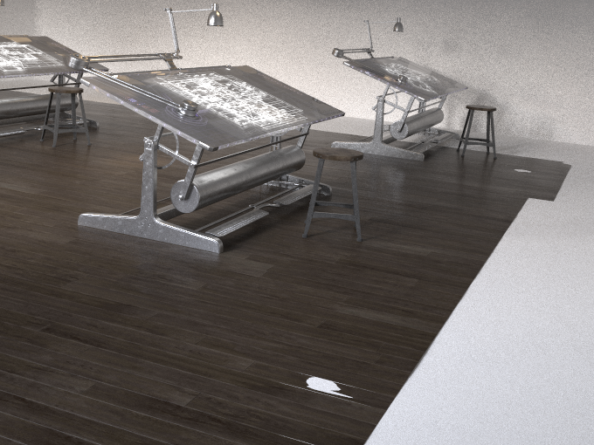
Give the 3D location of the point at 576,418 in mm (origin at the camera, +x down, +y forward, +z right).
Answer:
(695, 2815, 997)

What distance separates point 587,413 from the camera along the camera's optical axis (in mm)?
2858

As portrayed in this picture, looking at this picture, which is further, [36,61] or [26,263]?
[36,61]

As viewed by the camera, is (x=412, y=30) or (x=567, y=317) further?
(x=412, y=30)

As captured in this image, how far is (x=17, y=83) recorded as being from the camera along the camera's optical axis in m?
11.9

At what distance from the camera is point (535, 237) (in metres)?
5.12

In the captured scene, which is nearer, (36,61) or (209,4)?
(36,61)

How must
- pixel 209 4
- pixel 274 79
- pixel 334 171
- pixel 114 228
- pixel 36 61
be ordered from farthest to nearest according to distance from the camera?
1. pixel 209 4
2. pixel 36 61
3. pixel 334 171
4. pixel 274 79
5. pixel 114 228

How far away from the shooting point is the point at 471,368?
3.15 m

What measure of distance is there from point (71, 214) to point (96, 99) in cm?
599

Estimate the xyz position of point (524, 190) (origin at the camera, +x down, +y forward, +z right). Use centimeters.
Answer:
(-27, 656, 193)

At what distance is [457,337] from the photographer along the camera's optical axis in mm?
3448

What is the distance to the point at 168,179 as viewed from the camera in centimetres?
607

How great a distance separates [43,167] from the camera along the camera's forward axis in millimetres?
6182

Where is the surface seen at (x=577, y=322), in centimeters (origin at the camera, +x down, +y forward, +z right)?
(47, 371, 133)

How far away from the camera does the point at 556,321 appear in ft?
12.1

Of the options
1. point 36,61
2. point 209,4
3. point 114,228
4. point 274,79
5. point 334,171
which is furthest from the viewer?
point 209,4

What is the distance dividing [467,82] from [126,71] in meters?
5.30

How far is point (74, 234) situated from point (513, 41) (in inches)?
267

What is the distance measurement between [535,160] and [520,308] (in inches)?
181

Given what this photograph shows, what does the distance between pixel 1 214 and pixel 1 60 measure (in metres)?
2.95

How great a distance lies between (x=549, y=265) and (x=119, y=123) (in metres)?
5.54

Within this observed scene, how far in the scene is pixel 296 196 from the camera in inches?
216
